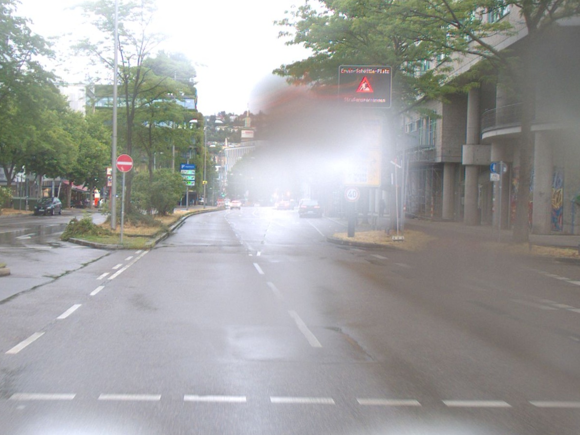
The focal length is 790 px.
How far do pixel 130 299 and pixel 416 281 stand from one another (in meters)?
6.48

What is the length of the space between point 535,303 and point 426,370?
6.44 metres

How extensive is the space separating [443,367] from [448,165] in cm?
5106

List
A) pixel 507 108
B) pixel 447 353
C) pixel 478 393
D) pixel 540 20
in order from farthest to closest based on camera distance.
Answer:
pixel 507 108, pixel 540 20, pixel 447 353, pixel 478 393

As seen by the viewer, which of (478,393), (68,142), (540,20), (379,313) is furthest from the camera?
(68,142)

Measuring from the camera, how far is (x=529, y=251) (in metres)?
24.2

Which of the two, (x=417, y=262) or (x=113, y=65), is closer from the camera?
(x=417, y=262)

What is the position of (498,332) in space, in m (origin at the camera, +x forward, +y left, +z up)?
(10.20, -2.62, -1.37)

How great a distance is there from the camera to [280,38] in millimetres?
38583

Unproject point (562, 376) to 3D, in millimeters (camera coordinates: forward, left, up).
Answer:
(7464, -2479, -1379)

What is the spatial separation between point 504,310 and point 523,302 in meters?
1.07

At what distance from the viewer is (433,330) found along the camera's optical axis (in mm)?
10092

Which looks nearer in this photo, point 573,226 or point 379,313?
point 379,313

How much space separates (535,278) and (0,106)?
52544 mm

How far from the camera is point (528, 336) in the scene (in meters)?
9.82

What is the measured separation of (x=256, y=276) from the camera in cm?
1703

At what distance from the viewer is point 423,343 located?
9.27 metres

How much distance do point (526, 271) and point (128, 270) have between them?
9739 mm

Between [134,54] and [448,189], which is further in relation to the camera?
[448,189]

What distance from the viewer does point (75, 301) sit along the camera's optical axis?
12.2 metres

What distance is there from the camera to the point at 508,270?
2004 cm

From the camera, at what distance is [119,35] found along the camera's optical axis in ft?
113

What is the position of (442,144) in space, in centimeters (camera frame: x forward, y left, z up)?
(5695, -1081, 496)
